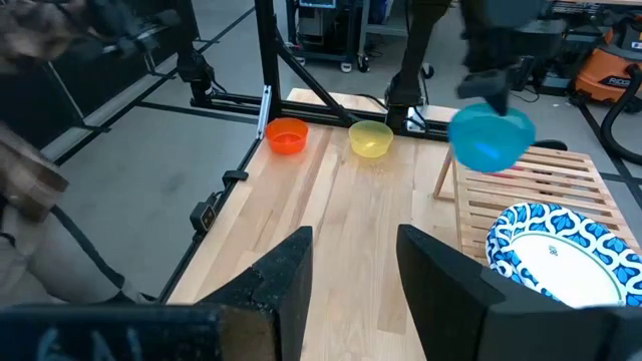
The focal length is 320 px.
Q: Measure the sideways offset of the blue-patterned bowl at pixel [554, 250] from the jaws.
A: For the blue-patterned bowl at pixel [554, 250]: 11.9 inches right.
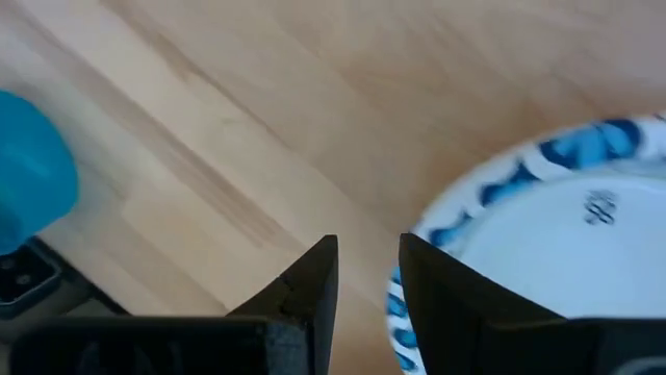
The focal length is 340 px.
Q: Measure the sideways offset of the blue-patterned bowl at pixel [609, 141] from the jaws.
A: For the blue-patterned bowl at pixel [609, 141]: 3.0 inches right.
